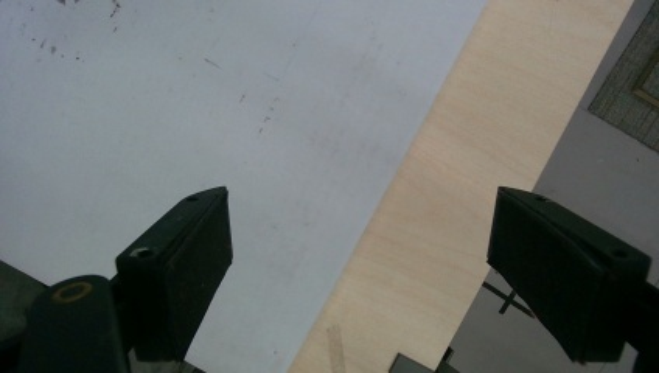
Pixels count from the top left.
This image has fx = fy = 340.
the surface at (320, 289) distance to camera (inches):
11.3
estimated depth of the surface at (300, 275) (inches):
11.3
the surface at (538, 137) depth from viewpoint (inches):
11.4
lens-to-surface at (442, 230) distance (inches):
11.6
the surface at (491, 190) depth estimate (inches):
11.5
